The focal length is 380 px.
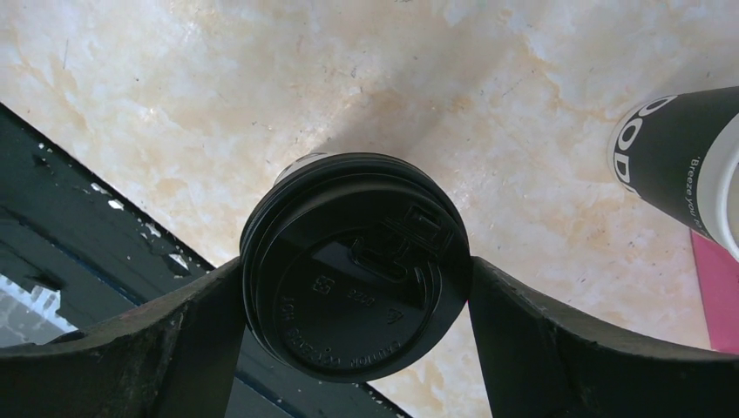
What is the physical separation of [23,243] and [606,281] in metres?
0.44

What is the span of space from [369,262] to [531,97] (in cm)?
18.0

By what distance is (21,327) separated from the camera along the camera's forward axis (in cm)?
30.8

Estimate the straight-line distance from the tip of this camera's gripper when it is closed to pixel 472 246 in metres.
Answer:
0.15

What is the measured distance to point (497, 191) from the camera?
261 mm

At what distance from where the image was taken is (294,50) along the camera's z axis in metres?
0.24

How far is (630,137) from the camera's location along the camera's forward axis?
0.720 ft

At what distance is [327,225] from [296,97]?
15.8 cm

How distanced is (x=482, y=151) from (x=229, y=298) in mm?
193

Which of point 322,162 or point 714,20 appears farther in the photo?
point 714,20

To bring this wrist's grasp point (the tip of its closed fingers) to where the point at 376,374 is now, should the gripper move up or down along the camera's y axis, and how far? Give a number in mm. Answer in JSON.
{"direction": "down", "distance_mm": 41}

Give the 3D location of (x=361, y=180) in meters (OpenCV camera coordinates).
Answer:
(-0.003, -0.010, 0.124)

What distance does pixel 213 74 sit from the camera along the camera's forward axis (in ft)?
0.82

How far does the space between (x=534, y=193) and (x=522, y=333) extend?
186 millimetres

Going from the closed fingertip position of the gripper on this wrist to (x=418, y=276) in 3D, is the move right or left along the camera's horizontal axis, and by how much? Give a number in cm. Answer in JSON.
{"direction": "right", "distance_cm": 2.1}

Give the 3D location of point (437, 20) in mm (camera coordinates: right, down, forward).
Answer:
(42, -118, 232)

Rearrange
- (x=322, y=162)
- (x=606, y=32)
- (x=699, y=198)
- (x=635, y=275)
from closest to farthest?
(x=322, y=162)
(x=699, y=198)
(x=606, y=32)
(x=635, y=275)

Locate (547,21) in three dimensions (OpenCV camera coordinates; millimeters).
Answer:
(109, -117, 229)

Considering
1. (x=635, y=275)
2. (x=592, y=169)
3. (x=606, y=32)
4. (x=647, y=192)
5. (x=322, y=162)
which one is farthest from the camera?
(x=635, y=275)

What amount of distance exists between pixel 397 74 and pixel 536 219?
13.9cm

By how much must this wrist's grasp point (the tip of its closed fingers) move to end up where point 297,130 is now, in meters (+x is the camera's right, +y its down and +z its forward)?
(-0.045, -0.076, 0.108)

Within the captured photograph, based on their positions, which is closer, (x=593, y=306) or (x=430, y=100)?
(x=430, y=100)

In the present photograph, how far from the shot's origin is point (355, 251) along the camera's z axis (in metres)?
0.12

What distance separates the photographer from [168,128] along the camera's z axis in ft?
0.85

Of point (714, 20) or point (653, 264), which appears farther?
point (653, 264)

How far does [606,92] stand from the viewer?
0.785 ft

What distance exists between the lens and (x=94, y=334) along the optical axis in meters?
0.07
